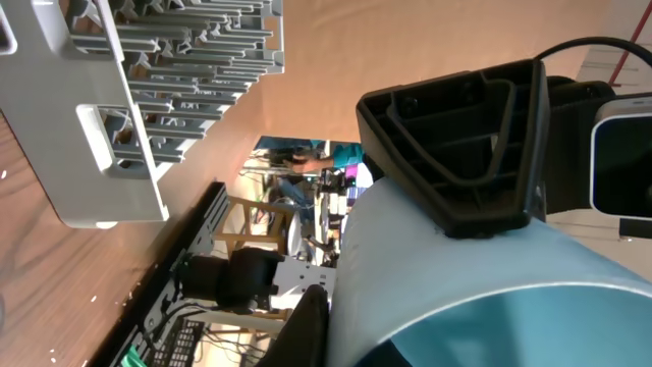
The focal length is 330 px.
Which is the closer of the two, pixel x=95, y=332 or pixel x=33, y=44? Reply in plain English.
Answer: Closer: pixel x=33, y=44
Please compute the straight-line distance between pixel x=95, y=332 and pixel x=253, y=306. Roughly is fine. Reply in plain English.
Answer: Roughly 18 centimetres in a straight line.
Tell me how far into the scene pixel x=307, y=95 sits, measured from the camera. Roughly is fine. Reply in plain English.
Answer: Looks like 89 centimetres.
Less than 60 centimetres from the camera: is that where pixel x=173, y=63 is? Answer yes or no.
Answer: yes
